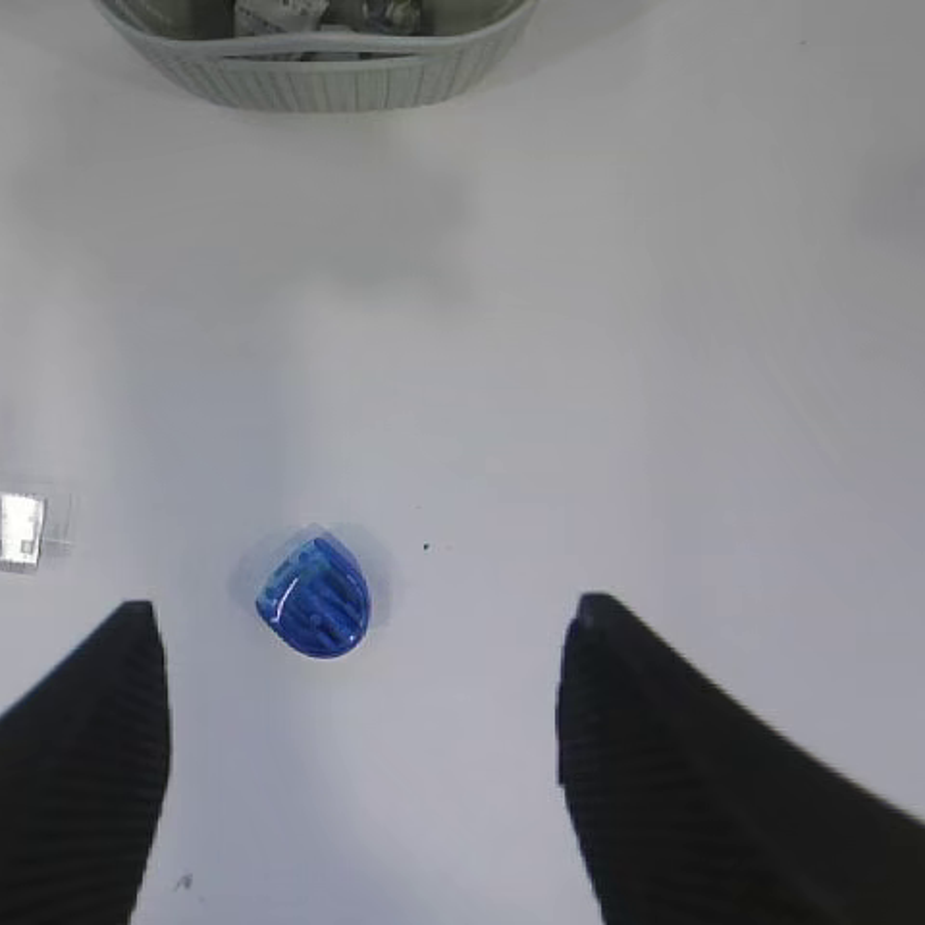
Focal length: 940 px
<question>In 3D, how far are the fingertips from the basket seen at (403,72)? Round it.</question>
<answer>9 inches, roughly.</answer>
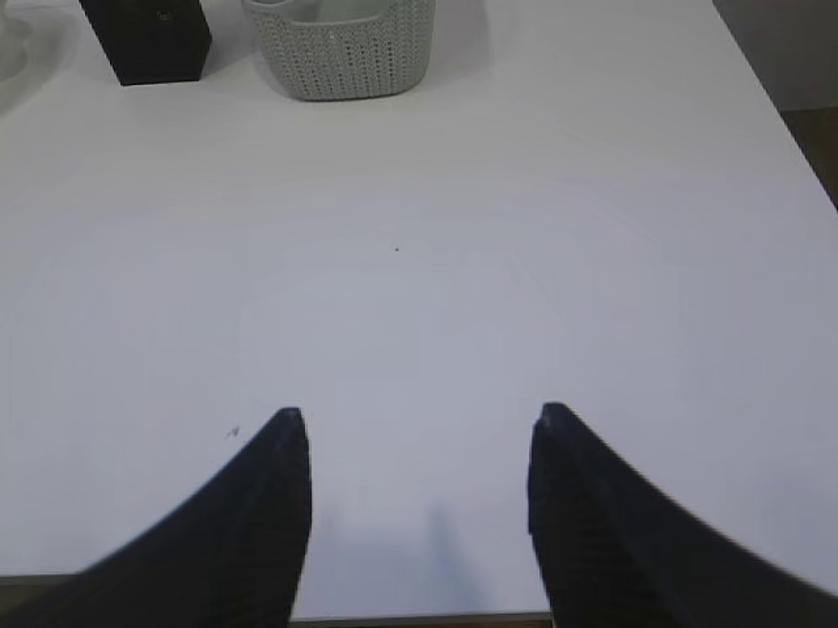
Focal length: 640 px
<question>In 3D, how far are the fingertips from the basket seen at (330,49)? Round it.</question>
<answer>17 inches, roughly.</answer>
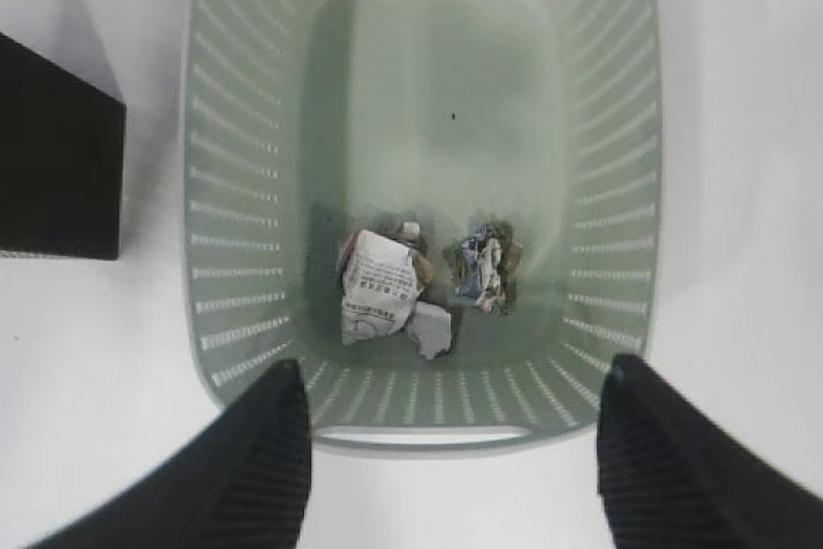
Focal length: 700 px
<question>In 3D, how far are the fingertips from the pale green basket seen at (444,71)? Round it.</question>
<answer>9 inches, roughly.</answer>
